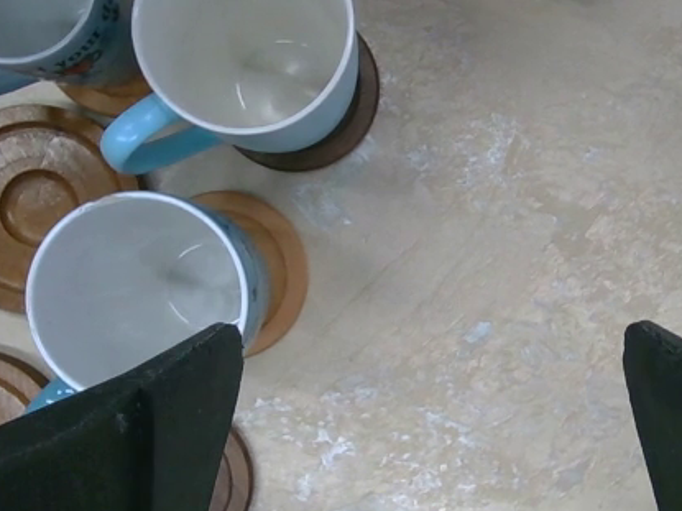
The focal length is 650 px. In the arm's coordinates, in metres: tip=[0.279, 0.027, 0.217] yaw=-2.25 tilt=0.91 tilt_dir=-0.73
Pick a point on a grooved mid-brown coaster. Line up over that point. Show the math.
Grooved mid-brown coaster: at (25, 165)
Spot straight below the gripper: (413, 301)
Gap right in the picture: about -0.203 m
Gap up in the picture: about 0.073 m
Picture right, in the arm's axes = (cos(yaw), sin(yaw)) = (cos(-2.25), sin(-2.25)) = (-0.628, -0.778)
Picture up, in the arm's axes = (-sin(yaw), cos(yaw)) = (0.778, -0.628)
Move = gap right * picture right + gap up * picture up = -0.203 * (-0.628, -0.778) + 0.073 * (0.778, -0.628) = (0.184, 0.112) m
New position = tip + move = (0.279, 0.027) + (0.184, 0.112) = (0.463, 0.139) m
Length of the move = sqrt(0.184^2 + 0.112^2) = 0.215 m
Lined up to begin with (within 0.02 m)? 0.215 >= 0.02, so no
